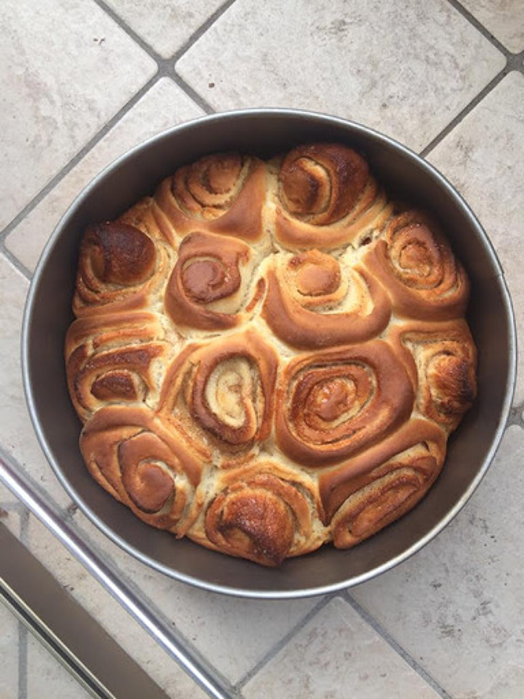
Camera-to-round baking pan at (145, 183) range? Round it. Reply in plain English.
It's about 66 cm away.

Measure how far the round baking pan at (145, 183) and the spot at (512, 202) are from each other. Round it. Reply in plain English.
Roughly 22 cm in a straight line.

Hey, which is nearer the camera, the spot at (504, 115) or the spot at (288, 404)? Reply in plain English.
That's the spot at (288, 404).

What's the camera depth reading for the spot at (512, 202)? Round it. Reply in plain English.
Depth: 72 cm.

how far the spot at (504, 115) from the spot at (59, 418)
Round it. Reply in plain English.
I'd say 32 cm.

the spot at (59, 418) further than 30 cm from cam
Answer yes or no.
Yes.

